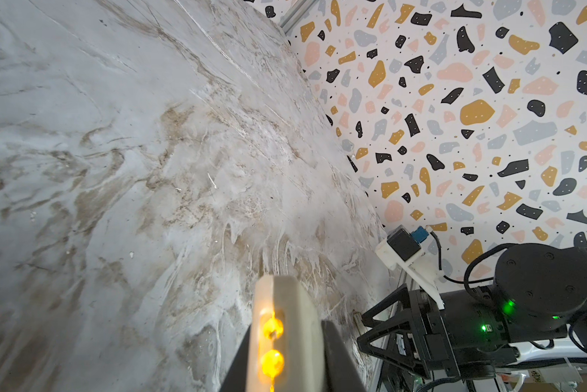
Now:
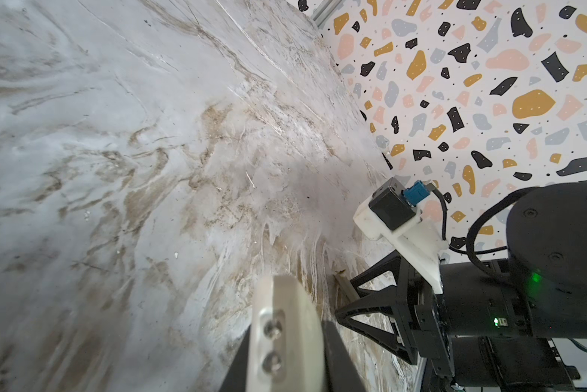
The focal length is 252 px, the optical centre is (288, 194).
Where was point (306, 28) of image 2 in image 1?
[273, 34]
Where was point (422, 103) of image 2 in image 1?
[383, 110]
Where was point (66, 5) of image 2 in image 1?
[10, 0]
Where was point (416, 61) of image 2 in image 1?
[376, 70]
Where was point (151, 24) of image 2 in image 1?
[107, 24]
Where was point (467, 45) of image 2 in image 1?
[421, 57]
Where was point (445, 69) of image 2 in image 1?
[402, 78]
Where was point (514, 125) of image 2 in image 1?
[462, 131]
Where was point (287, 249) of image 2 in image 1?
[249, 248]
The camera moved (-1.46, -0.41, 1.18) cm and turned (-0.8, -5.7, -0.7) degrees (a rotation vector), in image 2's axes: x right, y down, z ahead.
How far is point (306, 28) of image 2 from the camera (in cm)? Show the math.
Match in image 1: (273, 34)
Lens distortion: small, but non-square pixels can throw off triangulation
Depth by eye ≈ 63.0 cm
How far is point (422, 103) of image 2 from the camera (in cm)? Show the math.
Match in image 1: (383, 110)
Lens distortion: small, but non-square pixels can throw off triangulation
Depth by eye ≈ 64.7 cm
